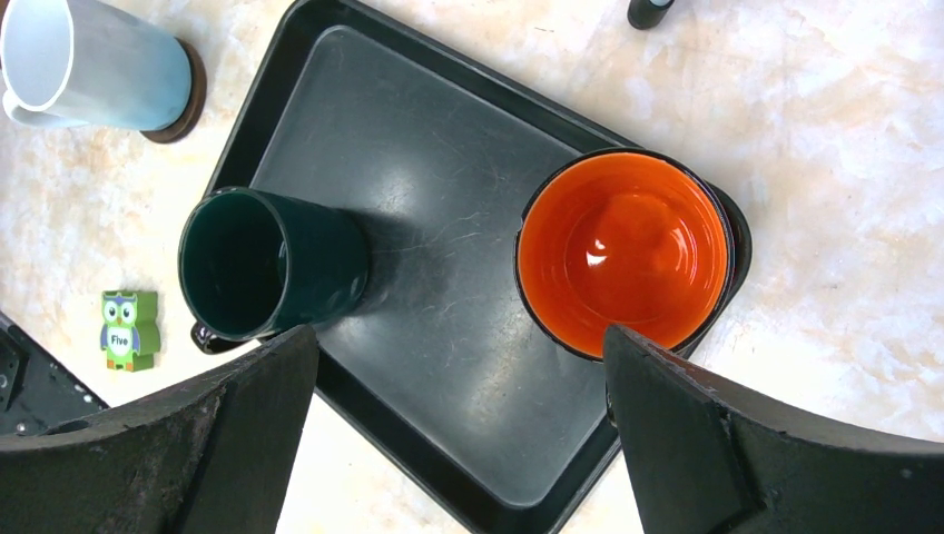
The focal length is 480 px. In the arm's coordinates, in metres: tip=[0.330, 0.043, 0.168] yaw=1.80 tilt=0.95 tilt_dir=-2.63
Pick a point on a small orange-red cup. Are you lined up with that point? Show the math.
Small orange-red cup: pixel (623, 247)
Spot straight below the gripper: (555, 311)
Offset right in the picture ≈ 0.041 m
Offset up in the picture ≈ 0.038 m
Picture right, in the arm's axes = (cos(yaw), sin(yaw)) = (cos(1.80), sin(1.80)) = (-0.227, 0.974)
Picture up, in the arm's axes = (-sin(yaw), cos(yaw)) = (-0.974, -0.227)
Move = offset right × picture right + offset up × picture up = 0.041 × (-0.227, 0.974) + 0.038 × (-0.974, -0.227) = (-0.046, 0.031) m
Target = tip + move = (0.330, 0.043) + (-0.046, 0.031) = (0.284, 0.074) m
Length of the move = √((-0.046)² + 0.031²) = 0.055 m
Lined up (within 0.02 m)? 0.055 ≥ 0.02, so no
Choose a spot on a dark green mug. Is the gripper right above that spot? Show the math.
Dark green mug: pixel (273, 258)
Spot straight below the gripper: (555, 311)
Offset right in the picture ≈ -0.200 m
Offset up in the picture ≈ 0.033 m
Picture right, in the arm's axes = (cos(yaw), sin(yaw)) = (cos(1.80), sin(1.80)) = (-0.227, 0.974)
Picture up, in the arm's axes = (-sin(yaw), cos(yaw)) = (-0.974, -0.227)
Move = offset right × picture right + offset up × picture up = -0.200 × (-0.227, 0.974) + 0.033 × (-0.974, -0.227) = (0.013, -0.202) m
Target = tip + move = (0.330, 0.043) + (0.013, -0.202) = (0.343, -0.159) m
Length of the move = √(0.013² + (-0.202)²) = 0.202 m
Lined up (within 0.02 m)? 0.202 ≥ 0.02, so no
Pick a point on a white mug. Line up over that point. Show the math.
White mug: pixel (96, 67)
Spot straight below the gripper: (555, 311)
Offset right in the picture ≈ -0.301 m
Offset up in the picture ≈ 0.163 m
Picture right, in the arm's axes = (cos(yaw), sin(yaw)) = (cos(1.80), sin(1.80)) = (-0.227, 0.974)
Picture up, in the arm's axes = (-sin(yaw), cos(yaw)) = (-0.974, -0.227)
Move = offset right × picture right + offset up × picture up = -0.301 × (-0.227, 0.974) + 0.163 × (-0.974, -0.227) = (-0.090, -0.330) m
Target = tip + move = (0.330, 0.043) + (-0.090, -0.330) = (0.240, -0.287) m
Length of the move = √((-0.090)² + (-0.330)²) = 0.342 m
Lined up already (within 0.02 m)? 0.342 ≥ 0.02, so no
